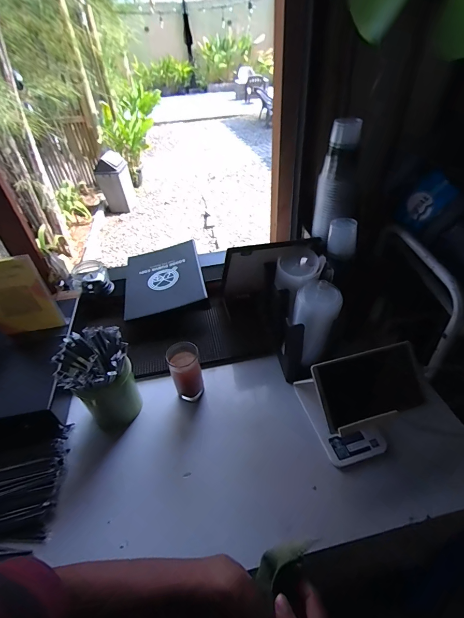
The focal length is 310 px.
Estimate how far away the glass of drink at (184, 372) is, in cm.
70.4
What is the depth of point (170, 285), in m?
0.95
